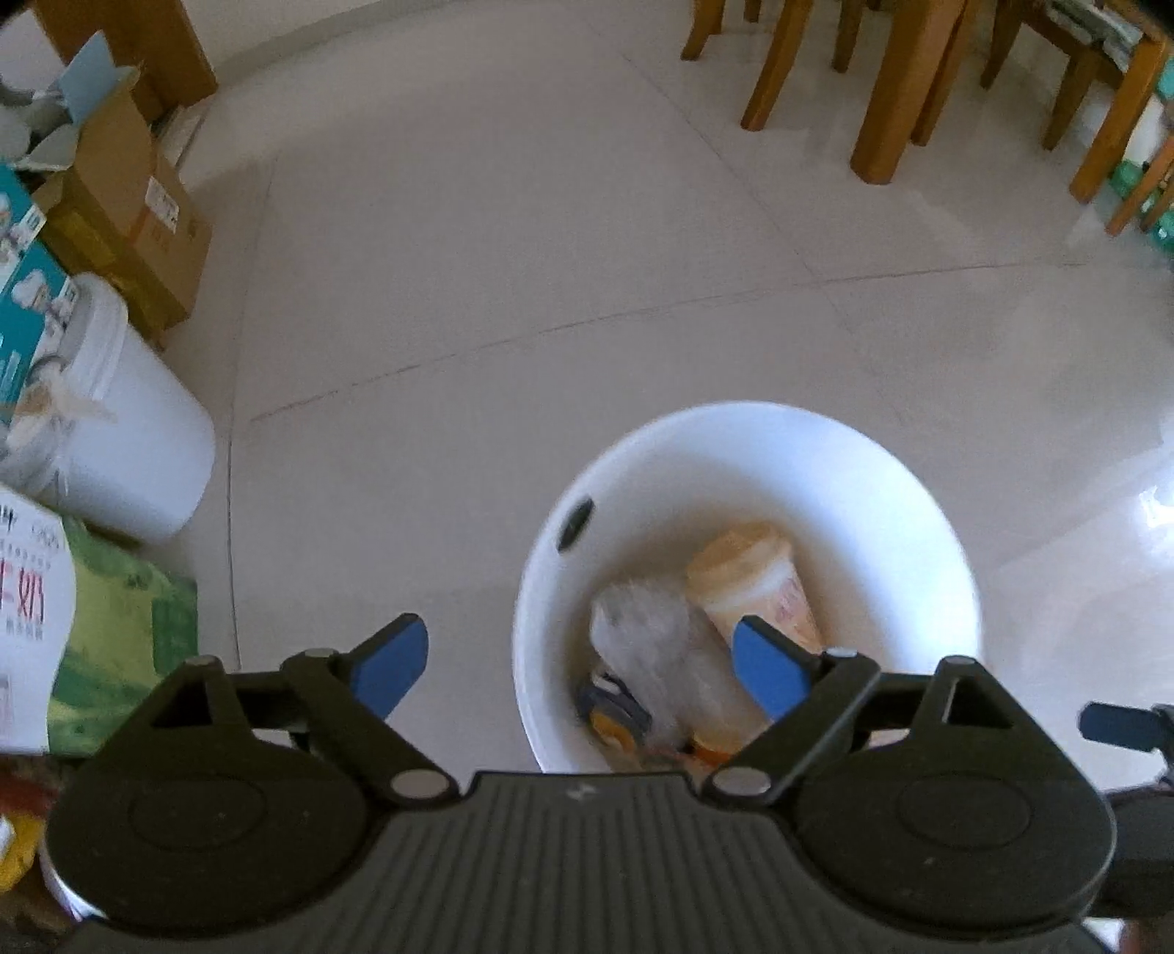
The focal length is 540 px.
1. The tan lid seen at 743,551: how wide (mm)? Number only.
37
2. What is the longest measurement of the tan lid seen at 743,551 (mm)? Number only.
75
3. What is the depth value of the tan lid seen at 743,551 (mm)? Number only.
349
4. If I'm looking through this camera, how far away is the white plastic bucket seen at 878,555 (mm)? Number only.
302
